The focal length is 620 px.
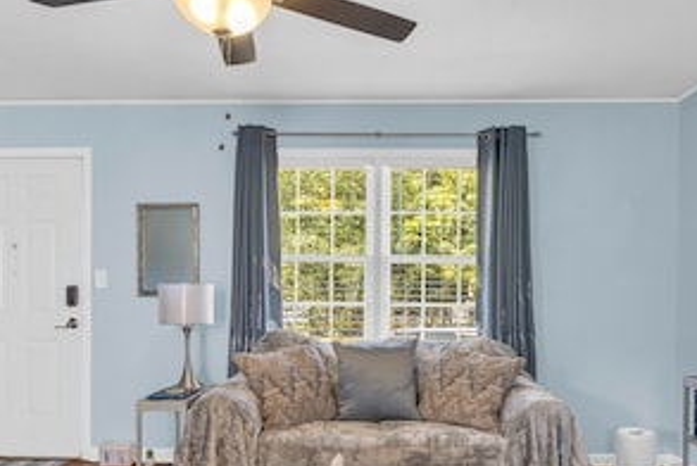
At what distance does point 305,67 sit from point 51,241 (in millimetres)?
2104

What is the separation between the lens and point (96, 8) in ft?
9.52

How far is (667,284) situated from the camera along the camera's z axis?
402 centimetres

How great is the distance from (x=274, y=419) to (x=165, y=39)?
2.01 m

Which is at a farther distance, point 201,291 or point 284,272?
point 284,272

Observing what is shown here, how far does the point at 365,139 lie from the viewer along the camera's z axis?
4.18 m

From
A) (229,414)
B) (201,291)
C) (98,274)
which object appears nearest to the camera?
(229,414)

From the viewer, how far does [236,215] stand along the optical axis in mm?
4026

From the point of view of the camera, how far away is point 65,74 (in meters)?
3.78

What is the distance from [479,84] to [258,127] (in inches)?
55.8

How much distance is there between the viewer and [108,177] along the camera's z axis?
4.21 meters

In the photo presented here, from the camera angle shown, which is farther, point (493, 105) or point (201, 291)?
point (493, 105)

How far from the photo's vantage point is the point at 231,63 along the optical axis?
8.16 feet

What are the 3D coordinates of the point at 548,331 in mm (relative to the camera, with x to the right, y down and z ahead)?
(1327, 673, 4008)

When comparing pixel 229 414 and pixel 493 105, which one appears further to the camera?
pixel 493 105

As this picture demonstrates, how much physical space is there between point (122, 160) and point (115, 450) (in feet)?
6.29

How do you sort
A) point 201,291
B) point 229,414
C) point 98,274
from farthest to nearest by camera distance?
1. point 98,274
2. point 201,291
3. point 229,414

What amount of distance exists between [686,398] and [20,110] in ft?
14.5

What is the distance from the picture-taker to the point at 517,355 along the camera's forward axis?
376 centimetres

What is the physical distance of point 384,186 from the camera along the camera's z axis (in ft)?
13.8

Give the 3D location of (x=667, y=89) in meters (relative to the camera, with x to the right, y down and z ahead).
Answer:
(1.99, -0.87, 3.92)

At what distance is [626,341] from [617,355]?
113 mm

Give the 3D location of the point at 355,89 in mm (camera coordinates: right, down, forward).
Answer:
(50, -869, 3969)
